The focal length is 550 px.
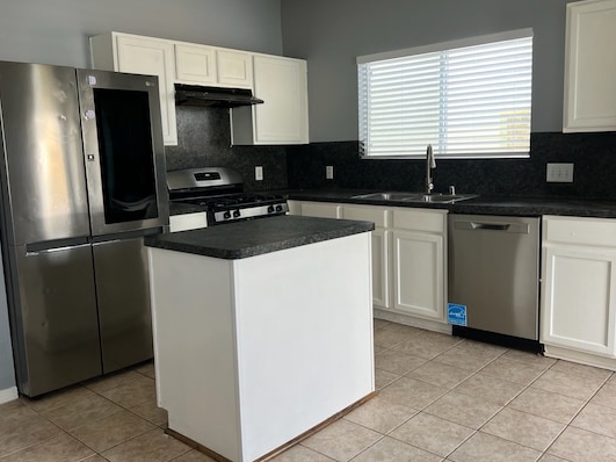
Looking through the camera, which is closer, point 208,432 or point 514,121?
point 208,432

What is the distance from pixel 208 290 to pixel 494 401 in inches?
62.4

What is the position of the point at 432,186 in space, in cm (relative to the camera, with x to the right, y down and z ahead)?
(98, -35, 428)

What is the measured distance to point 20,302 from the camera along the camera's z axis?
2.91m

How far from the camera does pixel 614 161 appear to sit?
339 cm

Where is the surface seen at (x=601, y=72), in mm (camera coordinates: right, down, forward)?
(1666, -898, 3036)

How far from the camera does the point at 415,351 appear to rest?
3.50 m

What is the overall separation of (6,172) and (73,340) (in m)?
0.98

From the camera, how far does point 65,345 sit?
10.1 ft

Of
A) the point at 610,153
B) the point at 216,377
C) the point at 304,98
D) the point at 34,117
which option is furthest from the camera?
the point at 304,98

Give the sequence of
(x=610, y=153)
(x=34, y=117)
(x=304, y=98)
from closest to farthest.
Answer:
(x=34, y=117)
(x=610, y=153)
(x=304, y=98)

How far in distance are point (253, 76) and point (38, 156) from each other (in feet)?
6.91

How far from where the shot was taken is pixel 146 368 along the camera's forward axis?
342 cm

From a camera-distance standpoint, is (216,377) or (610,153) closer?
(216,377)

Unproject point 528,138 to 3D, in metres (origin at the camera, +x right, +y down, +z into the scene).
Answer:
(1.55, -0.65, 3.78)

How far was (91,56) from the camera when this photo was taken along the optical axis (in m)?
3.83

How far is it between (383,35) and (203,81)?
59.9 inches

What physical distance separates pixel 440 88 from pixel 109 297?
2.81m

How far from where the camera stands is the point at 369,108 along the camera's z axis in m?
4.69

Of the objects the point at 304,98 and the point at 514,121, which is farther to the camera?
the point at 304,98

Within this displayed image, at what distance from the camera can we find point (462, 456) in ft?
7.51

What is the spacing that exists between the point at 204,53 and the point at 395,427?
3025 mm

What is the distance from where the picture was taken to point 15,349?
3025mm
